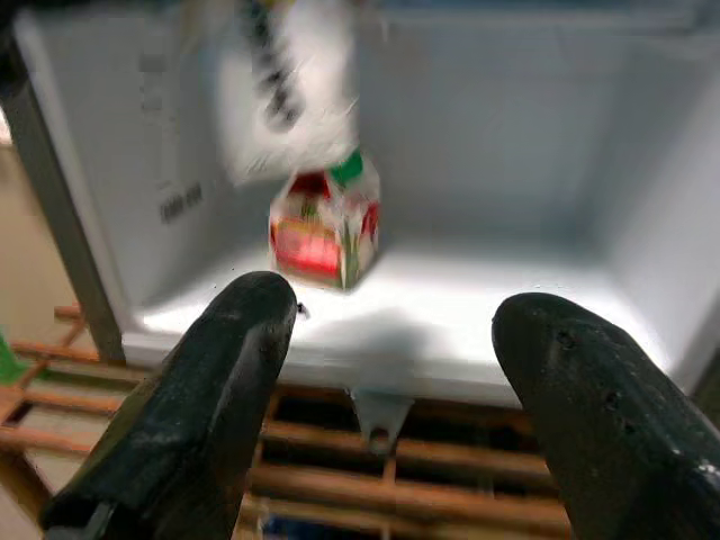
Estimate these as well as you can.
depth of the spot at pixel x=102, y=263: 29.4 cm
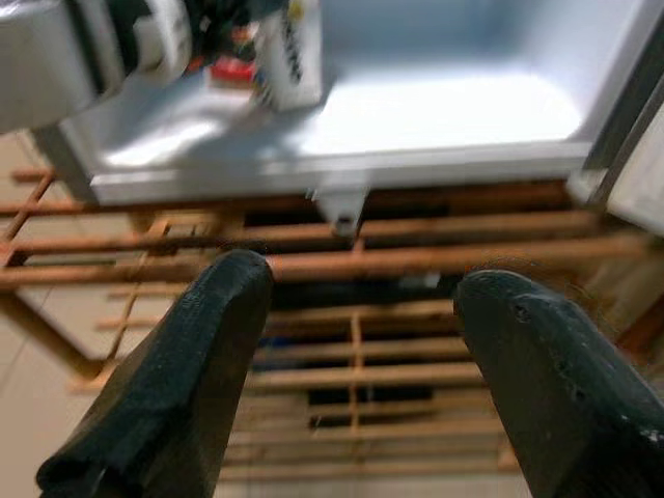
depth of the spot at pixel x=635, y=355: 44.2 cm
